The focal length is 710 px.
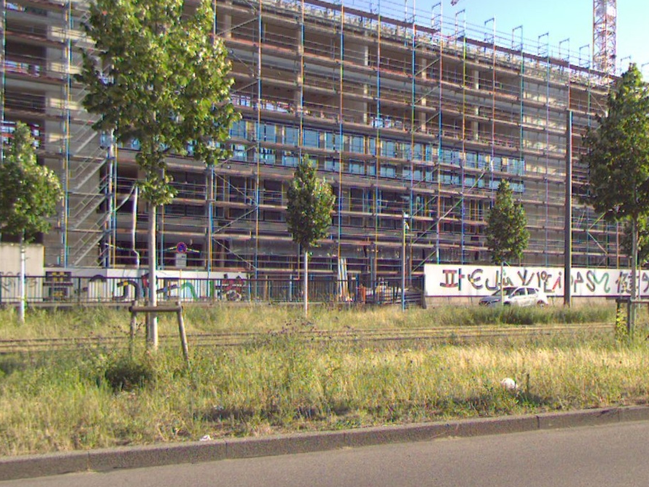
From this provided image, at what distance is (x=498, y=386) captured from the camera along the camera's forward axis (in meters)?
7.87

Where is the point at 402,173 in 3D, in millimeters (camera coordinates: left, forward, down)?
(-6034, 54627, -5094)

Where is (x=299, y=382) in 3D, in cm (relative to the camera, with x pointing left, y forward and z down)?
(28, 826, 155)

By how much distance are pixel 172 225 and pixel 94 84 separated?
37308 mm

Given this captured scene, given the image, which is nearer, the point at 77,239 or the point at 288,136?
the point at 77,239

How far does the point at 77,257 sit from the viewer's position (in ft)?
143

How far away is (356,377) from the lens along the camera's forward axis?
336 inches

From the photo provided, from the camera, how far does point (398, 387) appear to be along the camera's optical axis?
7761mm

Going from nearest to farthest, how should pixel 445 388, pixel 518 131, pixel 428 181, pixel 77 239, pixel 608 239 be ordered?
pixel 445 388 < pixel 77 239 < pixel 428 181 < pixel 518 131 < pixel 608 239

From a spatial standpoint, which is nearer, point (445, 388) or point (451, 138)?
point (445, 388)

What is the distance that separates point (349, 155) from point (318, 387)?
4606 centimetres

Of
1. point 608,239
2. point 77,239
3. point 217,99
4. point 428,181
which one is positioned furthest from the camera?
point 608,239

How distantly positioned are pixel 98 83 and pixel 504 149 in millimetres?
53825

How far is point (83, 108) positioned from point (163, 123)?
3.49 feet

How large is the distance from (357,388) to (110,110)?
472 centimetres

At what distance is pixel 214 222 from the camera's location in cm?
4726

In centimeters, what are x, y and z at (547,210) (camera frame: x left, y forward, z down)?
(-2000, 6274, -290)

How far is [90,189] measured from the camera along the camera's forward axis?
42.0m

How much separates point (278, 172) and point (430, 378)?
4049cm

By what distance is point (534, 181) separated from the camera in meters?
61.9

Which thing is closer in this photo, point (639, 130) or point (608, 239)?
point (639, 130)

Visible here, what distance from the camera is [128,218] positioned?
44.8 m

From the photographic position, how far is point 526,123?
59839 millimetres
